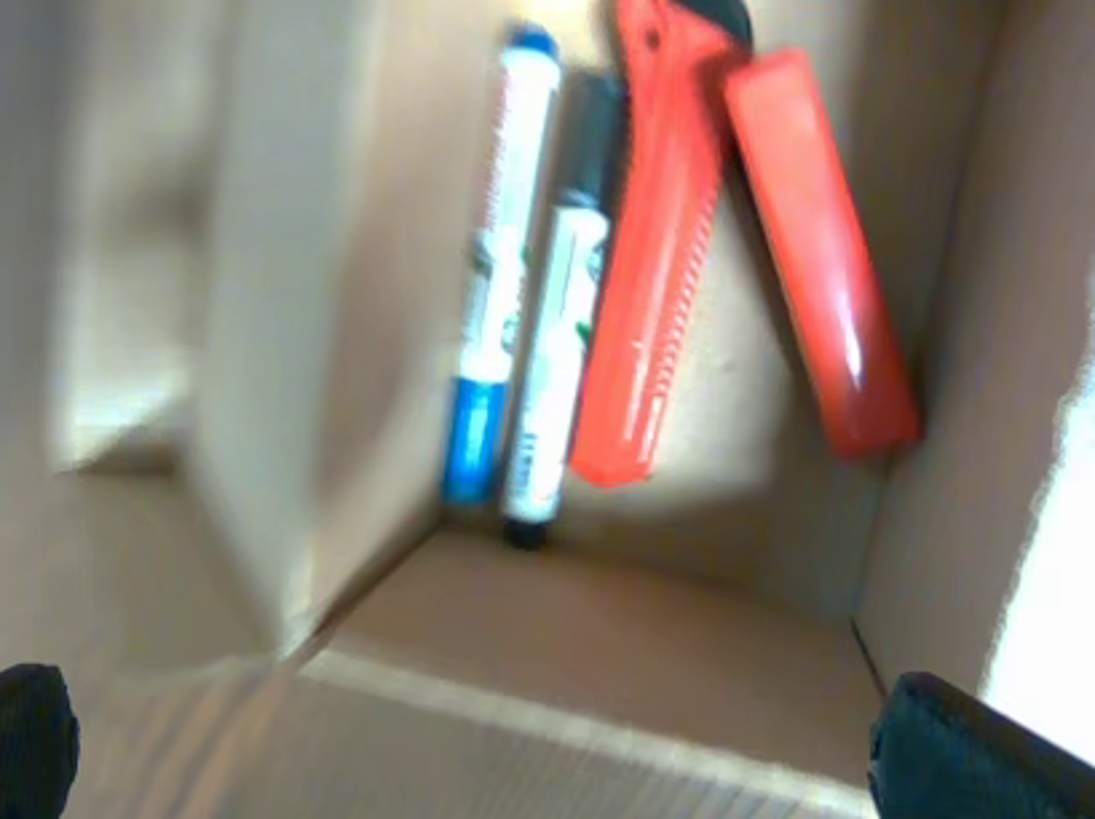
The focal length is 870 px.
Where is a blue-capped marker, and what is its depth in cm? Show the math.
Pixel: (528, 57)
Edges: (463, 501), (537, 28)
Size in pixels = sqrt((537 - 463)**2 + (501 - 28)**2) = 479 px
Physical size ~ 14.1 cm
Distance from the camera = focal length * physical size / size in pixels = 870 * 14.1 / 479 = 25.6 cm
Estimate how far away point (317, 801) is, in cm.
32.0
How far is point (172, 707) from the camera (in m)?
0.329
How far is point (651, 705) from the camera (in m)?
0.191
